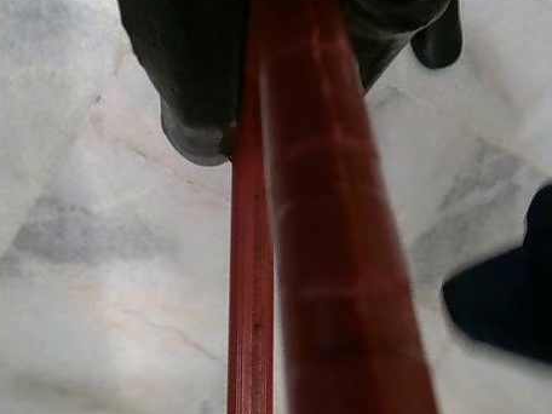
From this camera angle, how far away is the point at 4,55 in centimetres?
53.7

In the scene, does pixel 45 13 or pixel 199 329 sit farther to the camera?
pixel 199 329

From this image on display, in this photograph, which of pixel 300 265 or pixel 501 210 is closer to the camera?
pixel 300 265

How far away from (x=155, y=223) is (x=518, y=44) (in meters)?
0.530

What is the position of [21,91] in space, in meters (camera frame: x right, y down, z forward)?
(-0.301, -0.137, 0.546)

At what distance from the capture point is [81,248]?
58.7 cm

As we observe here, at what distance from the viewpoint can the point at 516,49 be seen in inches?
25.69

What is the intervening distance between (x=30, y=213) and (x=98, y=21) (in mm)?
246

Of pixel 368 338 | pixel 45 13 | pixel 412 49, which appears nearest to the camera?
pixel 368 338

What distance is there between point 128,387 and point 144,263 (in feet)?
0.543

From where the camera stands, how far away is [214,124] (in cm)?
7.7

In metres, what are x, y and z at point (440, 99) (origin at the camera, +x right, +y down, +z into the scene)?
(0.213, -0.140, 0.641)

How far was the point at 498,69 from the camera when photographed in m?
0.651

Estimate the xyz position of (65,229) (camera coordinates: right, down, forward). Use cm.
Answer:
(-25.9, 2.8, 58.1)

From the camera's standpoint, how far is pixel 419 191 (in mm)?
657

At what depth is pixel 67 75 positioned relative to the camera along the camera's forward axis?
55.3 cm

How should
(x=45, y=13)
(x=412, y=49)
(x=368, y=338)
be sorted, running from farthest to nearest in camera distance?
(x=412, y=49) > (x=45, y=13) > (x=368, y=338)

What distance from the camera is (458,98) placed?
2.118ft

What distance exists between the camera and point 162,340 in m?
0.619

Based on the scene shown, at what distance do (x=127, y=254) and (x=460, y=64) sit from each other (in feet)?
1.616

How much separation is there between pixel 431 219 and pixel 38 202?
50.8cm

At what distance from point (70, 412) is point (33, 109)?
0.383 metres

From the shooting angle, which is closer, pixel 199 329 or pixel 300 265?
pixel 300 265
